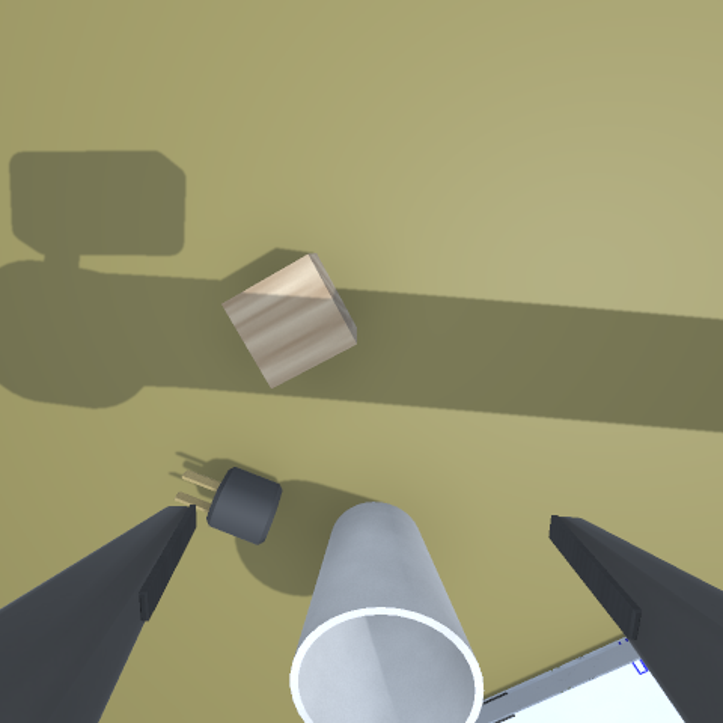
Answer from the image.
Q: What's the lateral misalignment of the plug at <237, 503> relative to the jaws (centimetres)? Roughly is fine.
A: 5 cm to the left
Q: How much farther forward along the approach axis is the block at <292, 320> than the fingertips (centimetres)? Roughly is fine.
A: approximately 9 cm
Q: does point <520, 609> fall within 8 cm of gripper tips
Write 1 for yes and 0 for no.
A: 0
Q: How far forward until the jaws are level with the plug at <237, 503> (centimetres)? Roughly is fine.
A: approximately 10 cm
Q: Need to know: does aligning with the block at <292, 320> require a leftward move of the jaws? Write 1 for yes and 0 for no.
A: 1
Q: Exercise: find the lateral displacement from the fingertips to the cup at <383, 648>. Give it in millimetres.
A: 16 mm to the right
